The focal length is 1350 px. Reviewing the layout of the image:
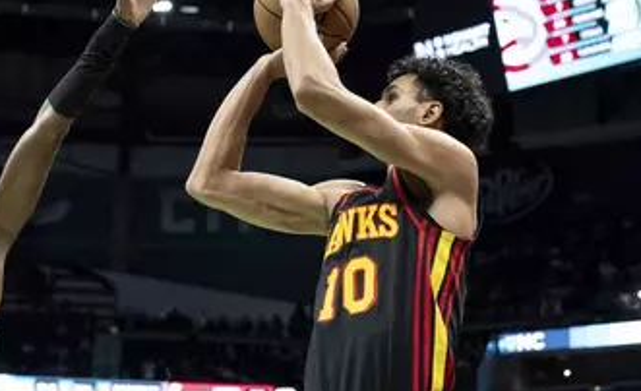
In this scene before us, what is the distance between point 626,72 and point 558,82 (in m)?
4.40

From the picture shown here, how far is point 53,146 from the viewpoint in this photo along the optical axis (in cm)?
479

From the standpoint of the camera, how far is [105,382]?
98.1 feet

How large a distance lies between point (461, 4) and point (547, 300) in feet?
24.7

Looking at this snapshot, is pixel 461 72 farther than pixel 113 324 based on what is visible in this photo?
No

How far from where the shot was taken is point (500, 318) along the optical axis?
31.7m

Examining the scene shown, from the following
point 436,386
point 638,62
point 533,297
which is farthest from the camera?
point 533,297

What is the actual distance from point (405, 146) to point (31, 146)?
5.36 feet

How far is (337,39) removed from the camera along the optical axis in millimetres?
4389

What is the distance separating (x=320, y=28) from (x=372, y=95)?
2931cm

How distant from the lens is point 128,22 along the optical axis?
4.94m

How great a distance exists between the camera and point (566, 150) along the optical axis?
3492cm

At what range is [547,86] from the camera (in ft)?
95.3

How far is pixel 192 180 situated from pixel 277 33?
1.86 ft

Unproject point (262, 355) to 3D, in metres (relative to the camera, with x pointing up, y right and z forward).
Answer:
(-3.85, -1.40, 32.37)

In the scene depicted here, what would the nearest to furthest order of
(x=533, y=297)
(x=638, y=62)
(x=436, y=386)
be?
(x=436, y=386) < (x=638, y=62) < (x=533, y=297)

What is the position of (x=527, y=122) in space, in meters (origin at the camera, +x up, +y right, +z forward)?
(1.78, 5.09, 33.52)

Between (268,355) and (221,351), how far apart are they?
47.4 inches

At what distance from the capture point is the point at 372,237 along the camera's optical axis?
3.91 meters

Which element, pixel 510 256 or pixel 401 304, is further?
pixel 510 256

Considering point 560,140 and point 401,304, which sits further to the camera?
point 560,140

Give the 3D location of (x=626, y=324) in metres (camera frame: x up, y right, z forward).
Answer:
(-2.85, 6.76, 29.99)

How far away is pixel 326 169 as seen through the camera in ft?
117
